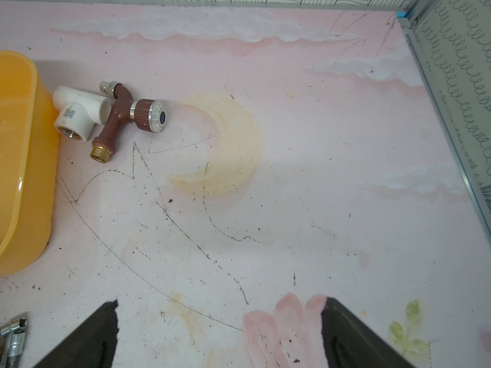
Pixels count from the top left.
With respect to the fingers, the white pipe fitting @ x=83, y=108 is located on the left.
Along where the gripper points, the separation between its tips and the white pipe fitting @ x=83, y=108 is 0.219 meters.
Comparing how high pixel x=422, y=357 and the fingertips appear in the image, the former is lower.
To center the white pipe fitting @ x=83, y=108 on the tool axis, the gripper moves 0.169 meters left and 0.050 meters up.
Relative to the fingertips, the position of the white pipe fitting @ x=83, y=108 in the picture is higher.
